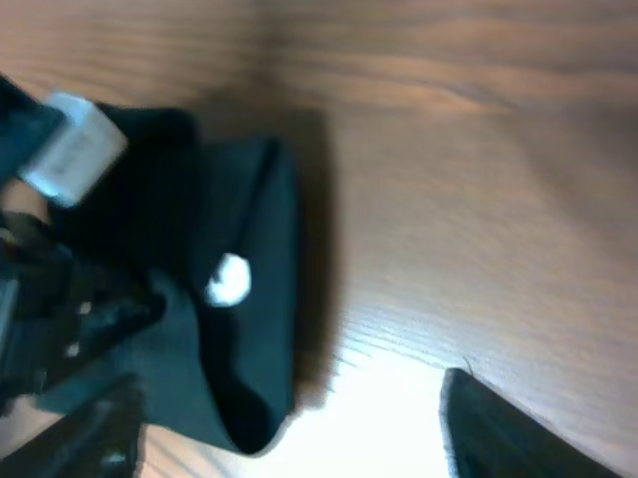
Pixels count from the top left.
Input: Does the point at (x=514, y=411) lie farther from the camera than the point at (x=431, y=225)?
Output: No.
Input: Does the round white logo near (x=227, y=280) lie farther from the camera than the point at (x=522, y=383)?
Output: Yes.
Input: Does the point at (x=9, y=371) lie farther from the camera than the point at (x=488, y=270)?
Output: No.
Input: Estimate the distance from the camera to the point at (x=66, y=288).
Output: 19.0 cm.
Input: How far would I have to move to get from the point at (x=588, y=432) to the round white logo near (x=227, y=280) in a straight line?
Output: 19.3 cm.
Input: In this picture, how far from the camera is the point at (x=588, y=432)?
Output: 21.0 cm.
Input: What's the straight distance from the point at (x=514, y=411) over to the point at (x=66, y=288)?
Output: 18.2 cm.
